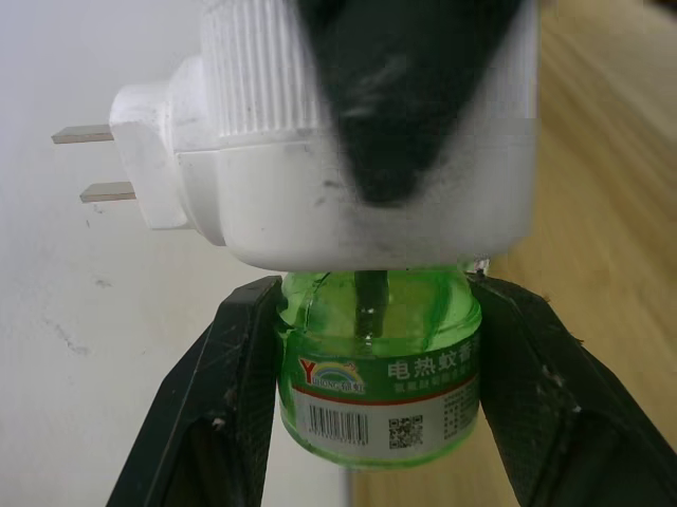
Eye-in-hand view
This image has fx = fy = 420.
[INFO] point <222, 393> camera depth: 60 mm
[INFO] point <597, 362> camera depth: 63 mm
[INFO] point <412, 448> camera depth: 72 mm
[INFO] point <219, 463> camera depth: 60 mm
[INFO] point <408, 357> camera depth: 68 mm
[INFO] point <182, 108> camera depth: 64 mm
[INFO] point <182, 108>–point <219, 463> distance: 53 mm
